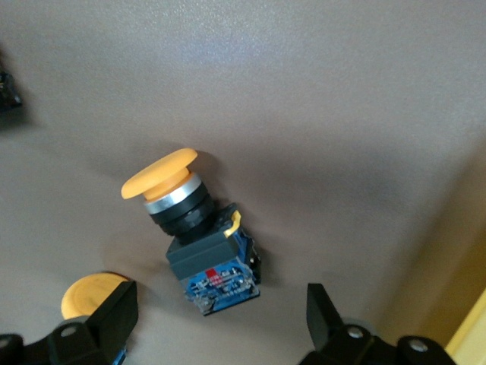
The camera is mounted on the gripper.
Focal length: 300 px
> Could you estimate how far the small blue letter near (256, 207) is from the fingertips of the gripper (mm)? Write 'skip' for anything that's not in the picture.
skip
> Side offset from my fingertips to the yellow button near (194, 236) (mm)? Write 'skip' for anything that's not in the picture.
13 millimeters left.
